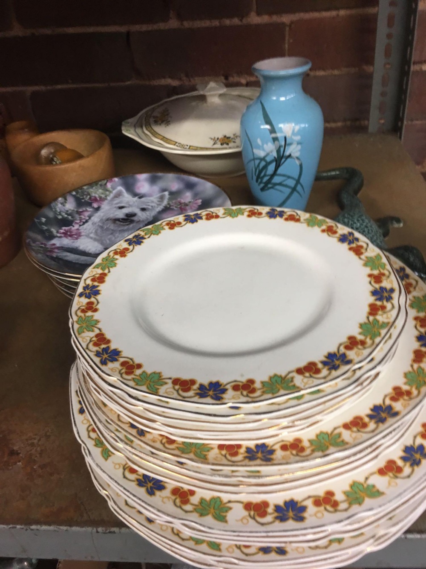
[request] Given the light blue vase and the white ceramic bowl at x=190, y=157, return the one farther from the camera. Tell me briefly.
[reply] The white ceramic bowl is deeper.
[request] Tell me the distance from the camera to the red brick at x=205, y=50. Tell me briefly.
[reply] Depth: 0.956 m.
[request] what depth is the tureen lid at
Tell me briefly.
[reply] 0.880 m.
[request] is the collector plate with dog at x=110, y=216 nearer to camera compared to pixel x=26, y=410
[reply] no
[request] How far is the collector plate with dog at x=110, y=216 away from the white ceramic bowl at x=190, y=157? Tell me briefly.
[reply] Around 0.128 m.
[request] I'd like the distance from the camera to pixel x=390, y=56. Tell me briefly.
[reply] Depth: 0.902 m.
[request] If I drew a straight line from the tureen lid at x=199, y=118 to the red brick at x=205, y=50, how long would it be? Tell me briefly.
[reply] Estimated: 0.131 m.
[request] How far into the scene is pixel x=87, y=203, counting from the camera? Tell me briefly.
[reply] Looks like 0.823 m.
